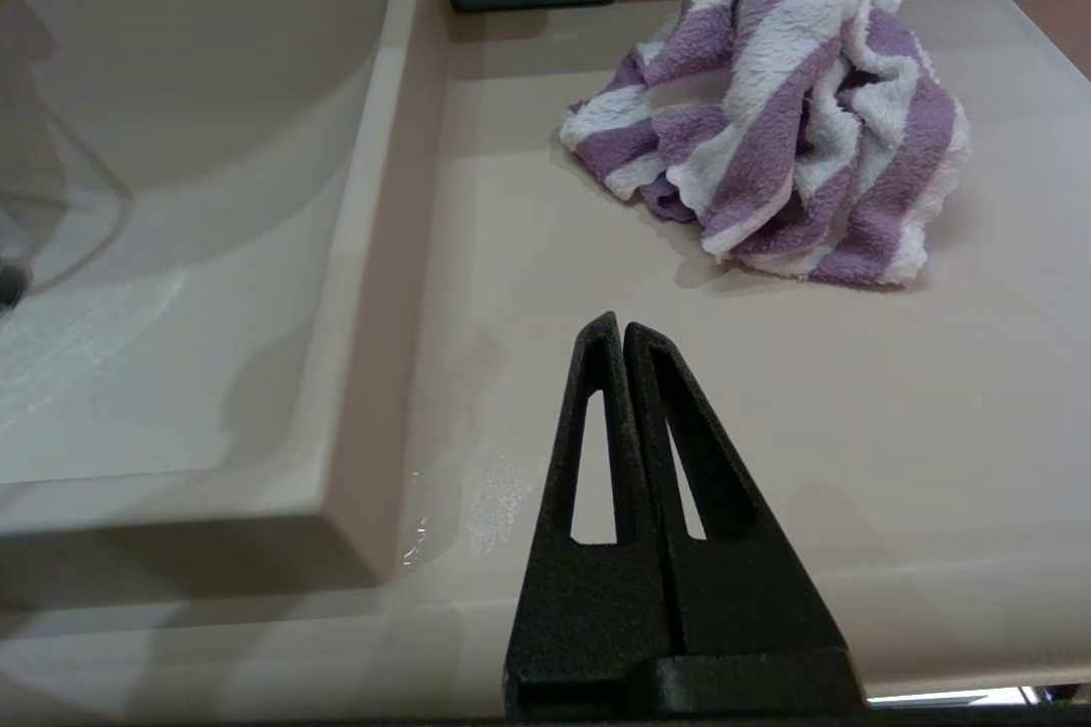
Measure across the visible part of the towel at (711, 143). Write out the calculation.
Actual span ≈ 17.2 cm
Edges: (563, 143), (970, 143)
Span in the image = 970 − 563 = 407 px
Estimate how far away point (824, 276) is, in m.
0.271
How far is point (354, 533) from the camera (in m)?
0.197
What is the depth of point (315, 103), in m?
0.373
